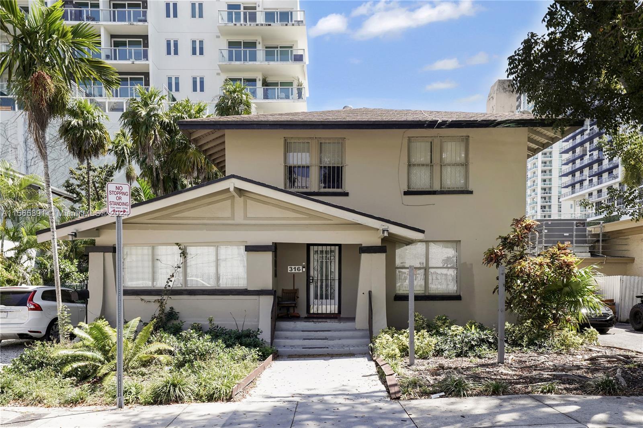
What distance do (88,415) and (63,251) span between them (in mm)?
16492

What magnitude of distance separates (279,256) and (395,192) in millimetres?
3873

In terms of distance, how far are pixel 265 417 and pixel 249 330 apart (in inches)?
190

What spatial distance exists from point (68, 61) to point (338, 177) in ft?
24.7

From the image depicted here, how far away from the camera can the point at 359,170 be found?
14516mm

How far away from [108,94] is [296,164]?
5478 mm

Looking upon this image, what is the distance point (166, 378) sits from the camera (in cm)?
807

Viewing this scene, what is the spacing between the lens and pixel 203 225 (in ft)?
41.0

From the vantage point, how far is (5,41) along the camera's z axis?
3069cm

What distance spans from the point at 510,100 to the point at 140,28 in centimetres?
3618

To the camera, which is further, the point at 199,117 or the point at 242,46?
the point at 242,46

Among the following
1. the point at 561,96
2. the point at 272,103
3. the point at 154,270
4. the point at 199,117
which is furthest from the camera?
the point at 272,103

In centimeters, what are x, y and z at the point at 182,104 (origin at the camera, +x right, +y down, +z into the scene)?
(-632, -495, 2248)

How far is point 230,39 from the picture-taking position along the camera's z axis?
146ft

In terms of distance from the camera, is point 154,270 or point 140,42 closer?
point 154,270

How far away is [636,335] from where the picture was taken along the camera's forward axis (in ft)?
52.3

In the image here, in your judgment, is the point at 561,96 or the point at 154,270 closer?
the point at 561,96

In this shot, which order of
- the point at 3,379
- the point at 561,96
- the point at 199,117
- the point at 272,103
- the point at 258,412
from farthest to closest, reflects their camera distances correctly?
the point at 272,103, the point at 199,117, the point at 561,96, the point at 3,379, the point at 258,412

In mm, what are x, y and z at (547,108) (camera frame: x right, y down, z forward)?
(4958, -2318, 10883)

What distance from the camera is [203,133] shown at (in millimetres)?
15133

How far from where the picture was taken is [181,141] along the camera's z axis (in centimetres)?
2159

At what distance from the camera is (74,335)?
1271 cm

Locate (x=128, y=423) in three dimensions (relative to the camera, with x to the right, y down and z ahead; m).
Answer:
(-2.63, 2.86, 6.74)
